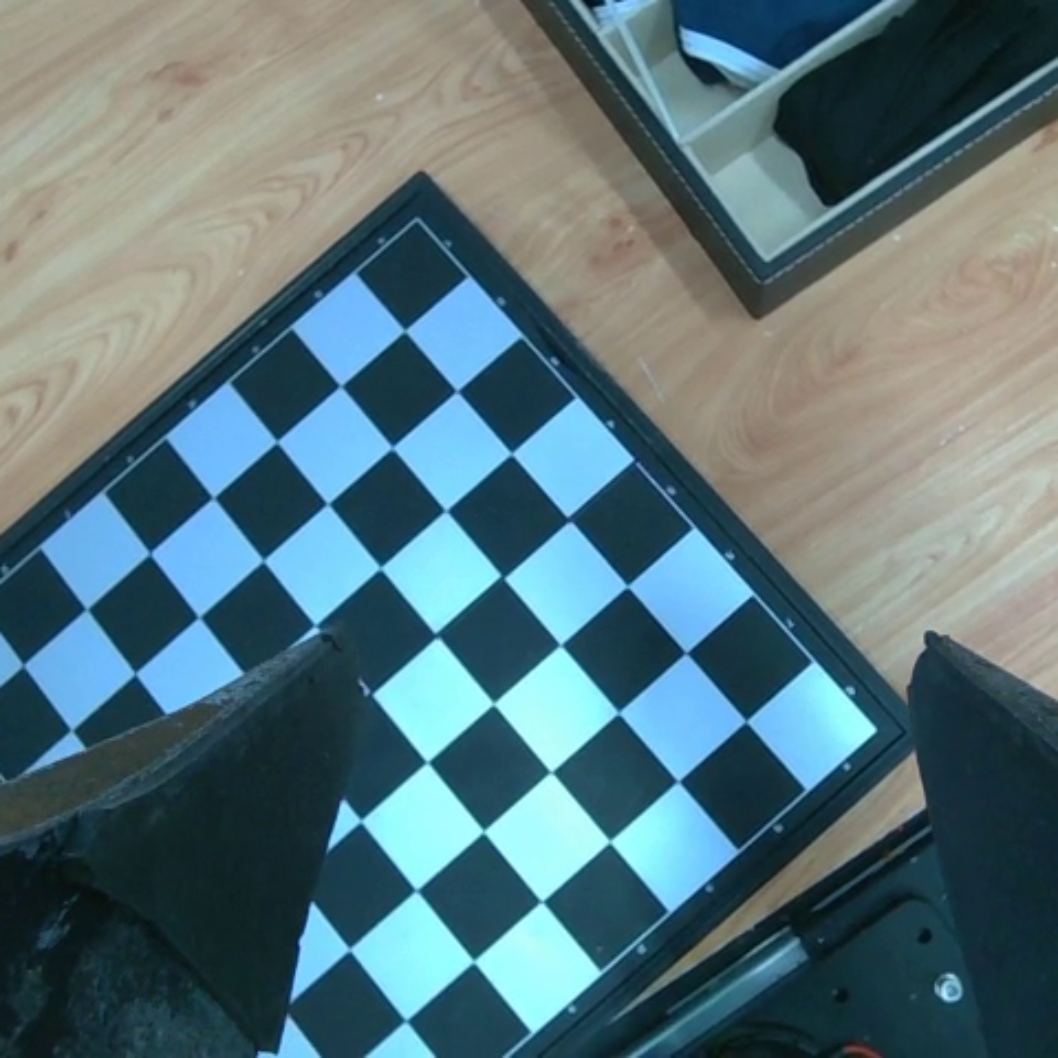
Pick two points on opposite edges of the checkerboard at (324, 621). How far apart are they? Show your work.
Actual size ≈ 31.0 cm
Edges: (144, 418), (643, 980)
Size in pixels = √((643 − 144)² + (980 − 418)²) = 752 px
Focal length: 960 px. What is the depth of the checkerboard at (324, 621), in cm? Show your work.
Depth = focal length × actual size / size in pixels = 960 × 31.0 / 752 = 39.6 cm
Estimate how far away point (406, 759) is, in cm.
38.1
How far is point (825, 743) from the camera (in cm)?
37.1
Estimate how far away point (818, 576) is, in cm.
39.9
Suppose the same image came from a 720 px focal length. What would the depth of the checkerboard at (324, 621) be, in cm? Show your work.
Depth = focal length × actual size / size in pixels = 720 × 31.0 / 752 = 29.7 cm
